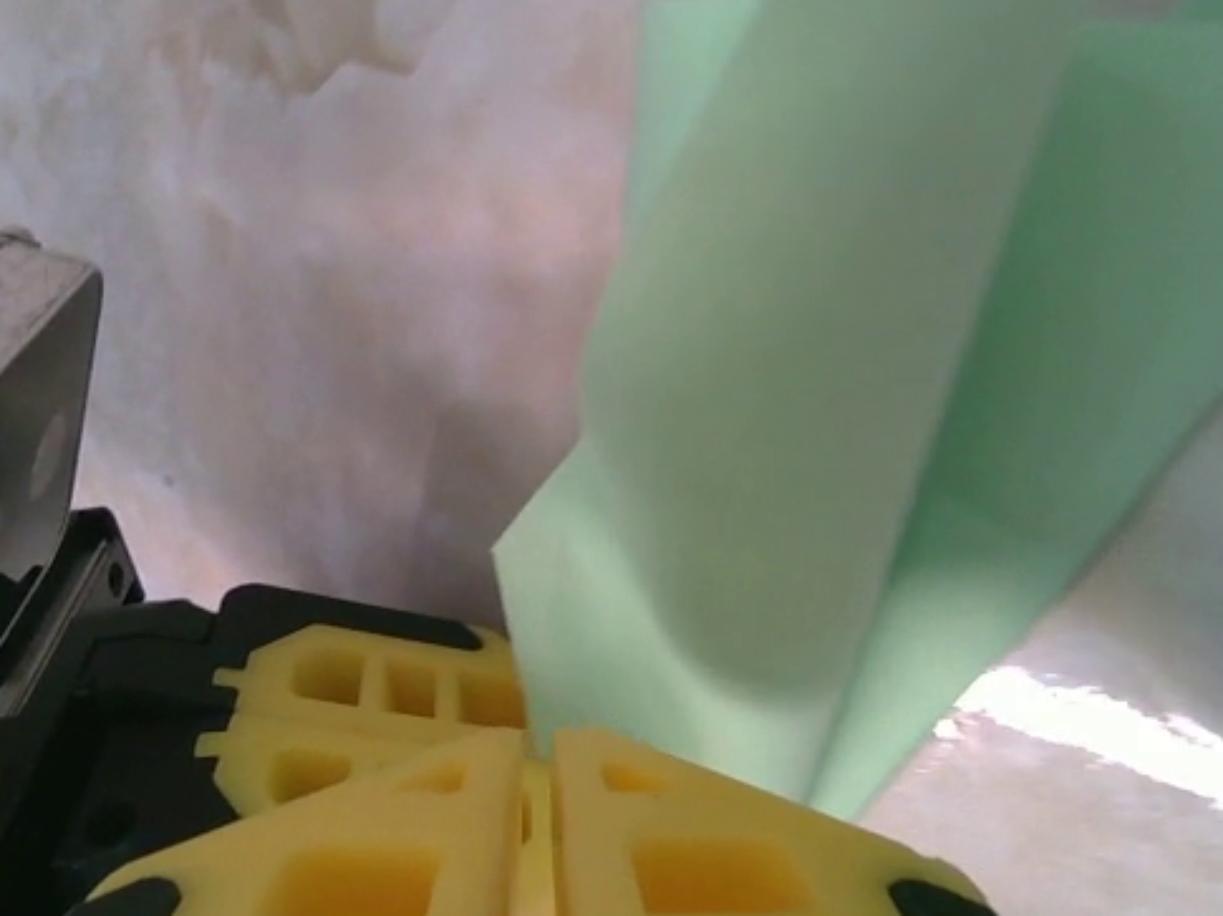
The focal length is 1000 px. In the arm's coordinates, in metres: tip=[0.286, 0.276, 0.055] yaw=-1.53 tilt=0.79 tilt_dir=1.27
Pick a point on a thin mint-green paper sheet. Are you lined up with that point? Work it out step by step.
Thin mint-green paper sheet: at (692, 571)
Going straight down, the gripper lands at: (751, 644)
Offset right in the image ≈ -0.009 m
Offset up in the image ≈ 0.007 m
Image right, in the arm's axes = (cos(yaw), sin(yaw)) = (cos(-1.53), sin(-1.53)) = (0.041, -0.999)
Image up, in the arm's axes = (-sin(yaw), cos(yaw)) = (0.999, 0.041)
Move = offset right * image right + offset up * image up = -0.009 * (0.041, -0.999) + 0.007 * (0.999, 0.041) = (0.007, 0.009) m
New position = tip + move = (0.286, 0.276) + (0.007, 0.009) = (0.293, 0.285) m
Distance to move = sqrt(0.007^2 + 0.009^2) = 0.011 m
Lined up (within 0.02 m)? 0.011 < 0.02, so yes
